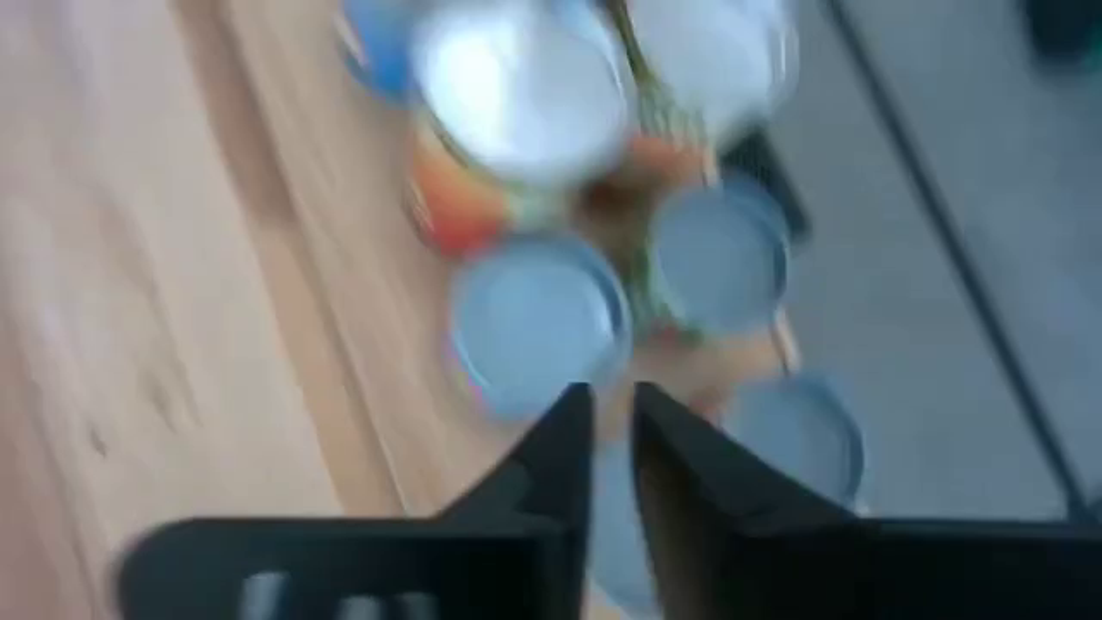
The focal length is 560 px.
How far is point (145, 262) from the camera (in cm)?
25.9
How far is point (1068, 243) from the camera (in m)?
1.233
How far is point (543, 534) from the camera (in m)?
0.036
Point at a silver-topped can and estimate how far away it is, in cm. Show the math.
Location: (541, 316)
Opposite edges: (453, 352), (623, 291)
Span in pixels = √((623 − 453)² + (352 − 291)²) = 181 px
Real span ≈ 6.6 cm
Distance from the camera = focal length × real span ÷ span in pixels = 560 × 6.6 ÷ 181 = 20.4 cm
